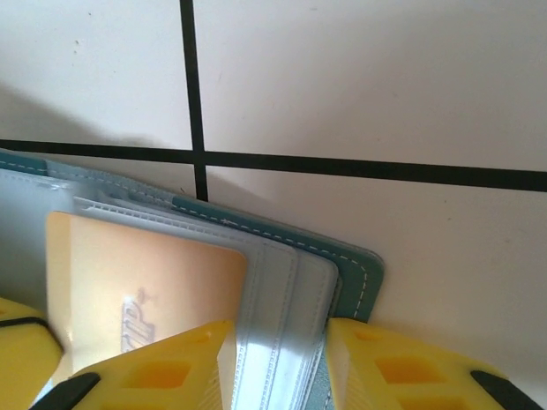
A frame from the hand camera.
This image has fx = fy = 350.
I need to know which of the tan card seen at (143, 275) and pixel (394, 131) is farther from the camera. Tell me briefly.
The tan card seen at (143, 275), by depth.
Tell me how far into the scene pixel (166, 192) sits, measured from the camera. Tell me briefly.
It's 9.8 cm away.
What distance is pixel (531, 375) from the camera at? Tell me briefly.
About 7.6 cm.
